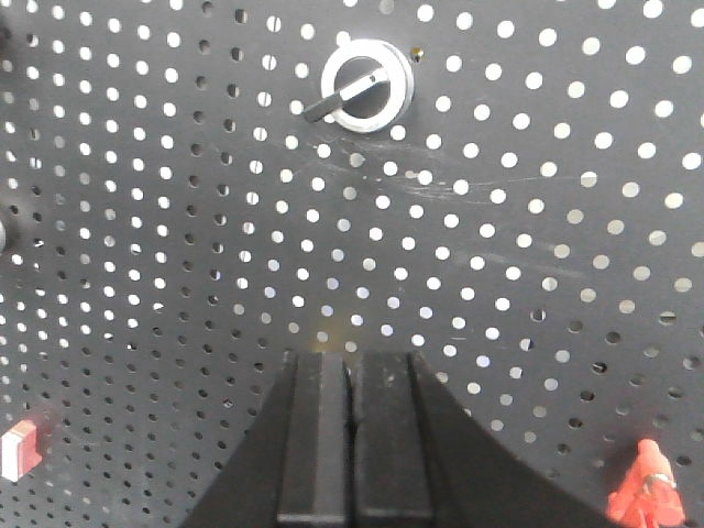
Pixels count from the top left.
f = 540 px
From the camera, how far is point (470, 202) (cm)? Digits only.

23.9

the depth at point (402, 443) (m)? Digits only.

0.082

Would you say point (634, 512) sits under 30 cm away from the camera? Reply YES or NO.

YES

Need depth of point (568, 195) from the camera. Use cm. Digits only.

22.7

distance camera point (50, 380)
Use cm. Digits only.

35.0

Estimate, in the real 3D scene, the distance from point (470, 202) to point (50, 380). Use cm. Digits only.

28.8

